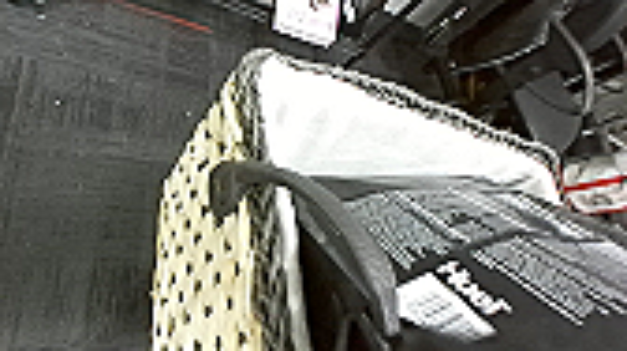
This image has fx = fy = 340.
The distance from the camera to the dark carpet floor @ 83,169 is 767 mm.
The camera is separated from the spot at 505,42 by 1039 mm.
The camera sees the spot at 431,16 at a depth of 1494 mm.
The depth gap between the spot at 132,207 and the farther spot at 584,46 is 182 mm.
In this image, the depth of the spot at 535,57 is roughly 939 mm.
The spot at 102,214 appears at a camera distance of 760 mm.
The spot at 31,31 lies at roughly 784 mm from the camera.
distance from the spot at 102,214 to the dark carpet floor @ 83,169 is roughly 113 mm
